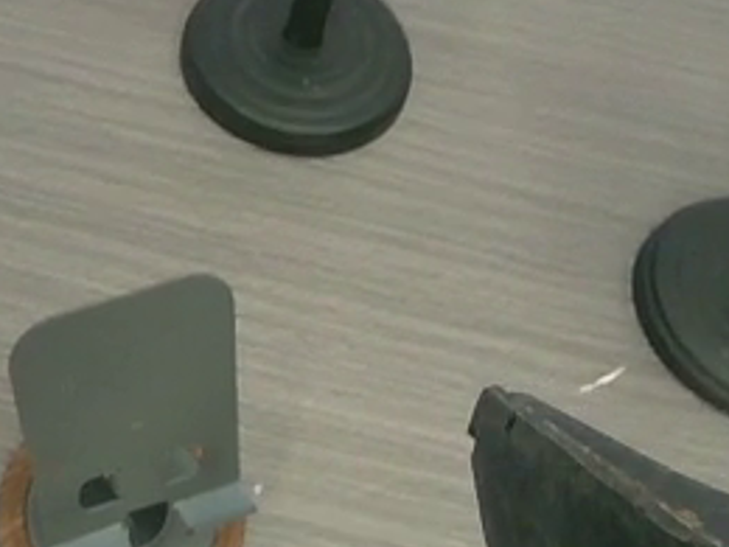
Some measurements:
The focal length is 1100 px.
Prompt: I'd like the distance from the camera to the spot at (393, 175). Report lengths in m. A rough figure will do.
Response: 0.52 metres from the camera.

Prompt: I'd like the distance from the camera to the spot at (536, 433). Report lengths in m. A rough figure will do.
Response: 0.13 metres from the camera.

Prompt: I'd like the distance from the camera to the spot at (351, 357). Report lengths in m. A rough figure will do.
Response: 0.46 metres from the camera.

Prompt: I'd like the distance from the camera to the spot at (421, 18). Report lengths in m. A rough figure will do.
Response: 0.57 metres from the camera.

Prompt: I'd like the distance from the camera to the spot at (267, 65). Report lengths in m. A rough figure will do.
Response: 0.51 metres from the camera.

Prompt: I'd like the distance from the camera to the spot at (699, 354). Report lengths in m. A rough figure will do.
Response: 0.49 metres from the camera.

